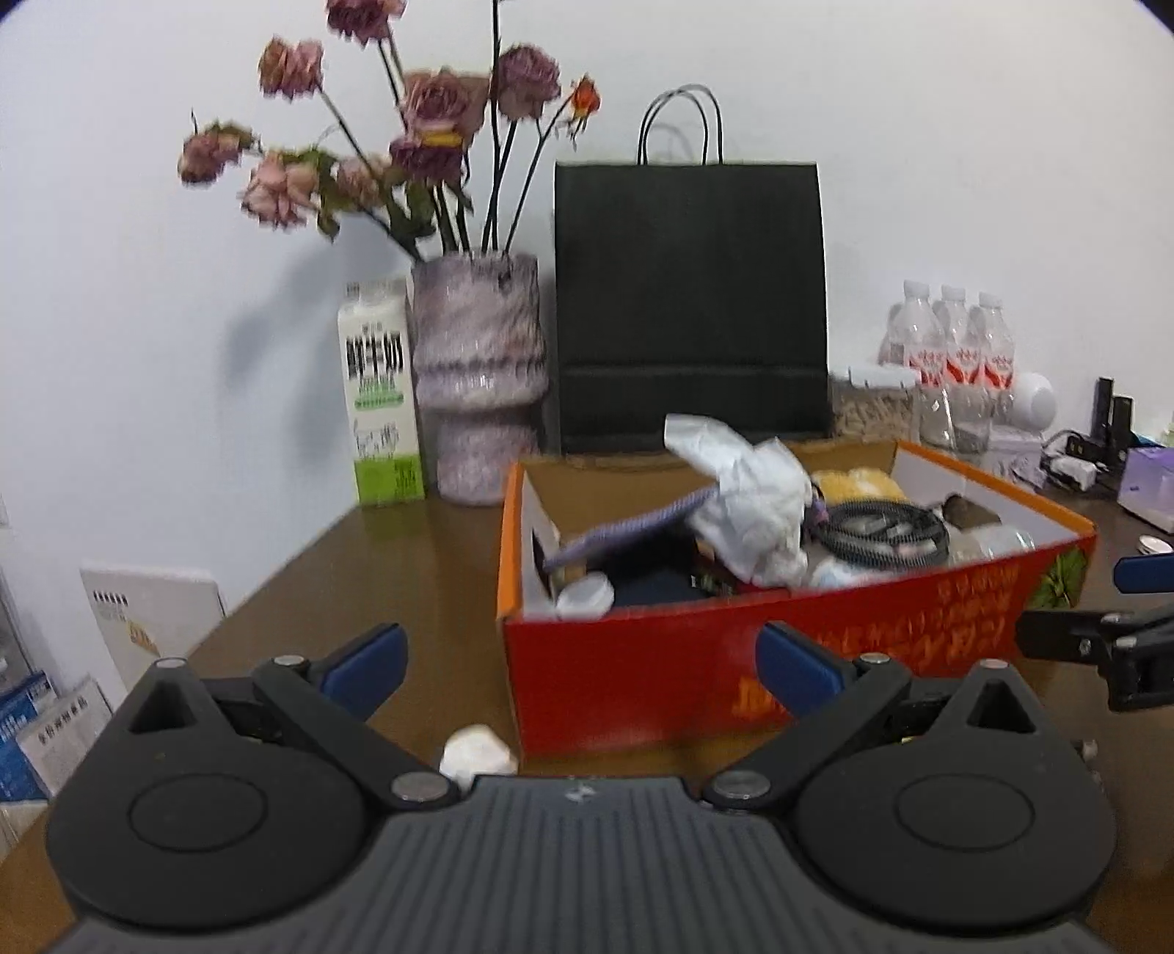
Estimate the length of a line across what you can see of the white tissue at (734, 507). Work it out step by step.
Actual size ~ 6.6 cm
Opposite edges: (730, 569), (740, 436)
Size in the image = sqrt((740 - 730)**2 + (569 - 436)**2) = 133 px
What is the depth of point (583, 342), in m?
0.50
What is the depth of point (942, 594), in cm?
20.1
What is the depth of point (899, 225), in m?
0.54
